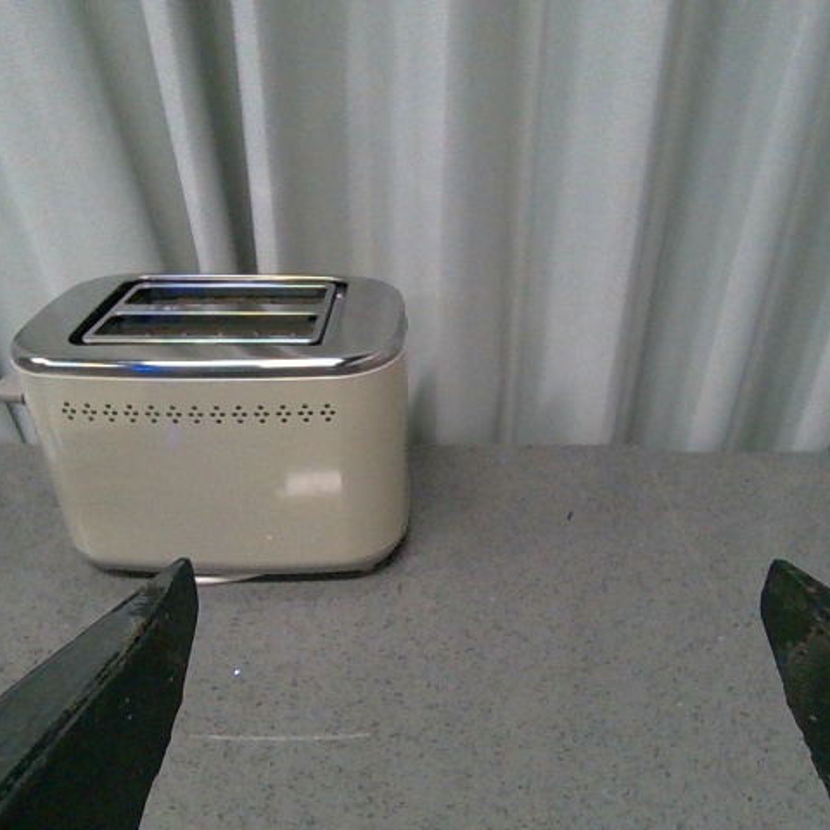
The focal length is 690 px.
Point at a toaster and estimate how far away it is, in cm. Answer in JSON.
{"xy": [222, 415], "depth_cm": 42.2}
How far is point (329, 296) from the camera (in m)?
0.49
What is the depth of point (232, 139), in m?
0.56
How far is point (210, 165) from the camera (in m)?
0.55
